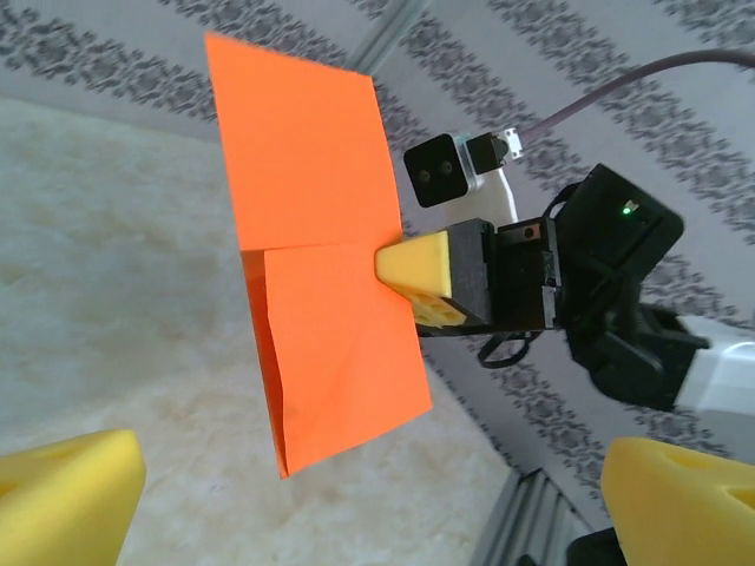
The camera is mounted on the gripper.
gripper pushed 85 millimetres where it points... still short of the orange paper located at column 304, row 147?
[A] Yes
[B] No
A
what correction lines the end effector up with the orange paper? horizontal and vertical
[A] 30 millimetres left, 37 millimetres up
[B] 30 millimetres right, 37 millimetres up
[C] 30 millimetres right, 37 millimetres down
[D] 30 millimetres left, 37 millimetres down
A
